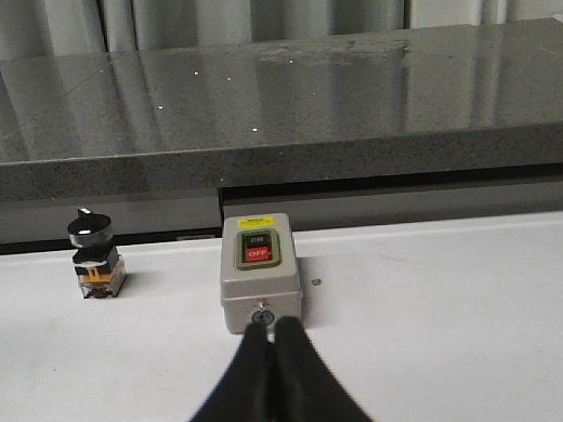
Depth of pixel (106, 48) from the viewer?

1033 mm

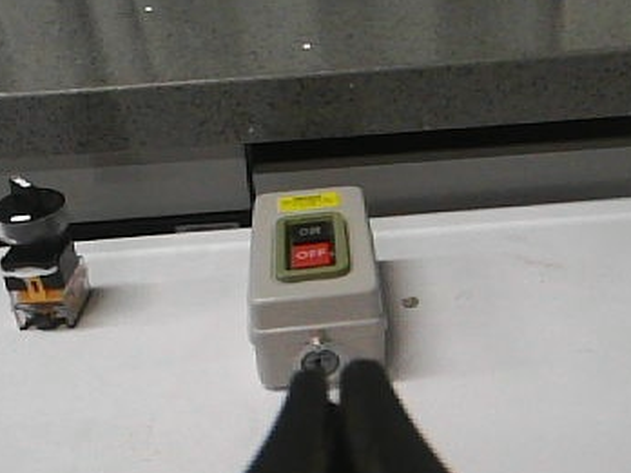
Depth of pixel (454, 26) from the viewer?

538 mm

